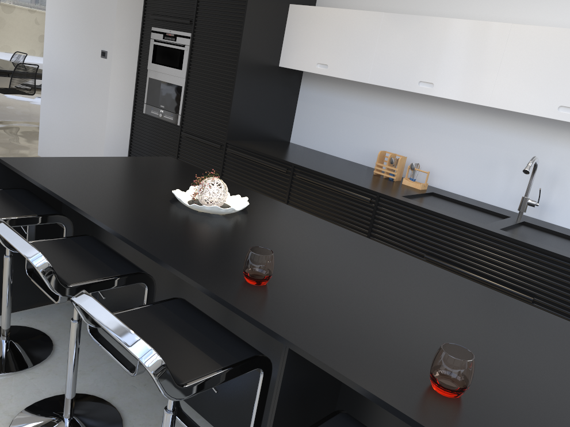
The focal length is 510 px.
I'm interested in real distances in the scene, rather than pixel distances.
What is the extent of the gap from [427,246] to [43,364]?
7.24ft

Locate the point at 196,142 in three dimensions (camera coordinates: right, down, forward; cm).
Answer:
(-79, -63, 453)

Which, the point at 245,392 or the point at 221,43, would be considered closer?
the point at 245,392

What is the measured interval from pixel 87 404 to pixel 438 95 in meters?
2.83

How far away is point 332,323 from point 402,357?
0.21 metres

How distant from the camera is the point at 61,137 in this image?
561 cm

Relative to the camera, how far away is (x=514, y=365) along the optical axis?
1402mm

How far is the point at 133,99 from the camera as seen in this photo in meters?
5.09

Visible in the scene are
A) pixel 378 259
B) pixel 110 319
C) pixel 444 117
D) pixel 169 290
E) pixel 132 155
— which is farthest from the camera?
pixel 132 155

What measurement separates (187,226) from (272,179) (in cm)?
200

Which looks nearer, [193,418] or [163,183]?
[193,418]

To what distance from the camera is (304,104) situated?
471cm

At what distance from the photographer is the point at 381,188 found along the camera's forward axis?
3491 mm

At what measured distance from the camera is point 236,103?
166 inches

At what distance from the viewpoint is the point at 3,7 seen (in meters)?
10.5

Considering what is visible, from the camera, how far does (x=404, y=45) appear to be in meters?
3.64

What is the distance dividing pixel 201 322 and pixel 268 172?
8.28 ft

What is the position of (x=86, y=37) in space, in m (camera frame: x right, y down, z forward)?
(-1.97, -1.76, 5.07)

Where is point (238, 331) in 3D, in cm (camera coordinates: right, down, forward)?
(-17, 44, 191)

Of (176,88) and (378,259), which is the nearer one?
(378,259)

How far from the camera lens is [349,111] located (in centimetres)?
439

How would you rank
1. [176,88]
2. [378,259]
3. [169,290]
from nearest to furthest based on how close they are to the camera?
1. [378,259]
2. [169,290]
3. [176,88]

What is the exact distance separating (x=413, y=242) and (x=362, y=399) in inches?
70.6
